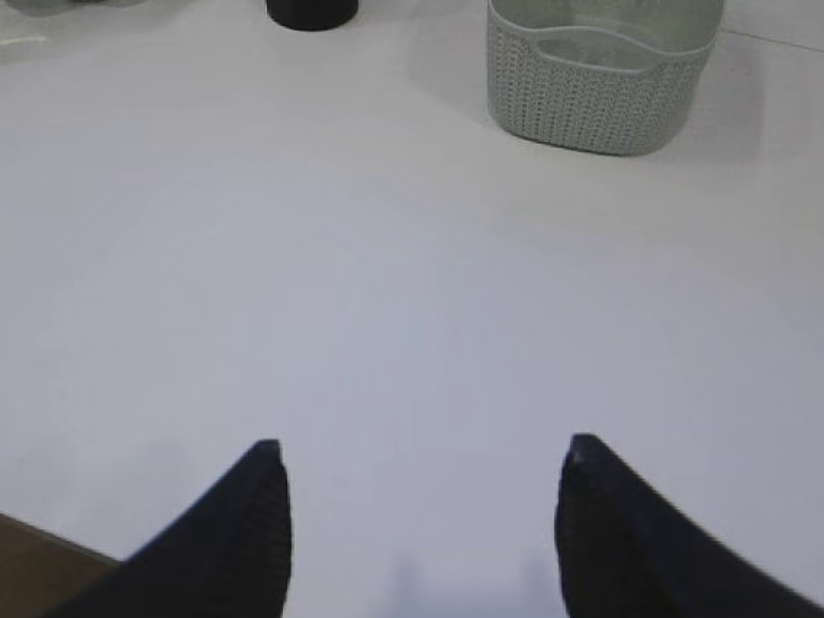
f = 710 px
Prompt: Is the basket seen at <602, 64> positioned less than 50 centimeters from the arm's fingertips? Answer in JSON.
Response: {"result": true}

